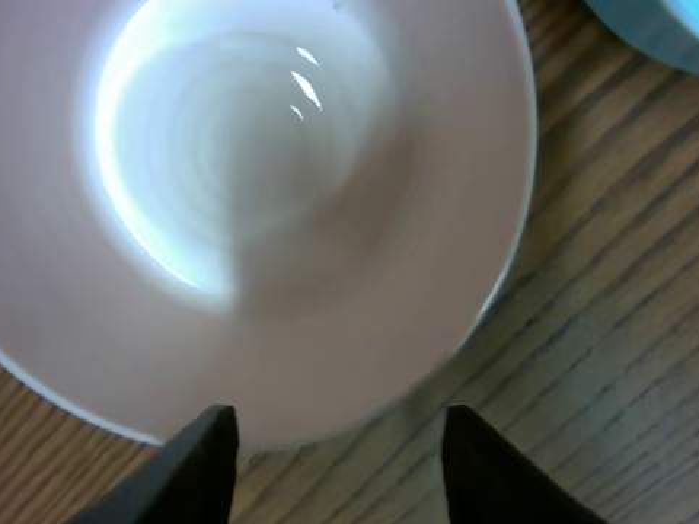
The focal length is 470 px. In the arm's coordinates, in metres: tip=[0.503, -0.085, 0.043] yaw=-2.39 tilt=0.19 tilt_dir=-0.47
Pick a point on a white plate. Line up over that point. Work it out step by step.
White plate: at (283, 310)
Going straight down, the gripper lands at: (343, 337)
Error right in the image ≈ -0.017 m
Error up in the image ≈ 0.008 m
Image right, in the arm's axes = (cos(yaw), sin(yaw)) = (cos(-2.39), sin(-2.39)) = (-0.731, -0.683)
Image up, in the arm's axes = (-sin(yaw), cos(yaw)) = (0.683, -0.731)
Move = error right · image right + error up · image up = -0.017 · (-0.731, -0.683) + 0.008 · (0.683, -0.731) = (0.018, 0.006) m
Target = tip + move = (0.503, -0.085) + (0.018, 0.006) = (0.521, -0.079) m
Distance to move = √(0.018² + 0.006²) = 0.019 m
Lined up before the move (within 0.02 m)? 0.019 < 0.02, so yes
